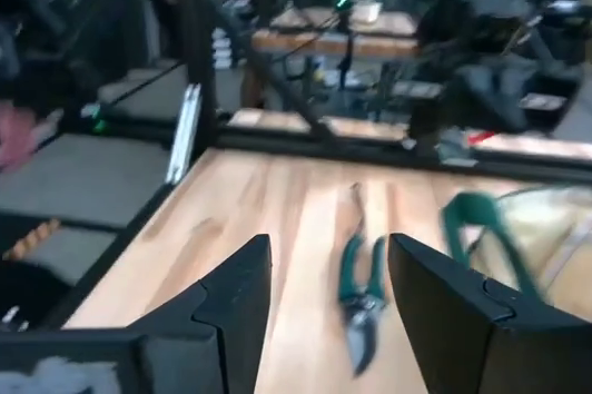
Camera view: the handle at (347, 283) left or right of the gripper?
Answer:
Right
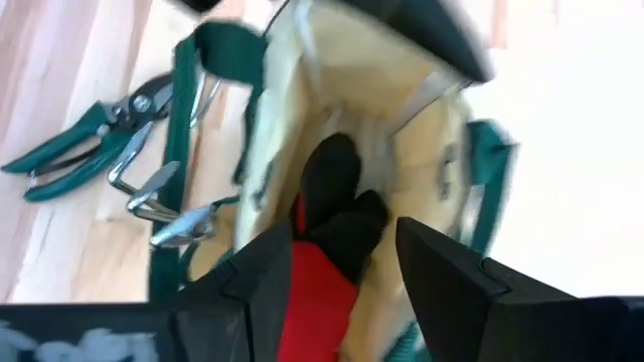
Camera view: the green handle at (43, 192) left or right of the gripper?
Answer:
Left
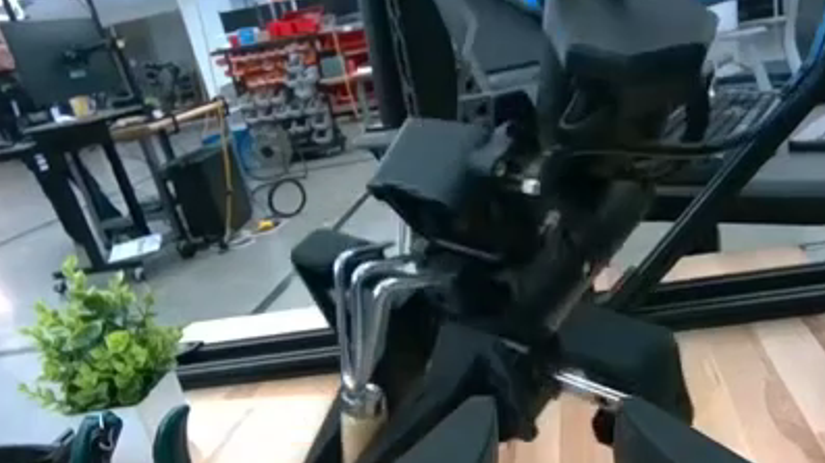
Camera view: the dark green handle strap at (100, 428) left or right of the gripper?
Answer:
Left
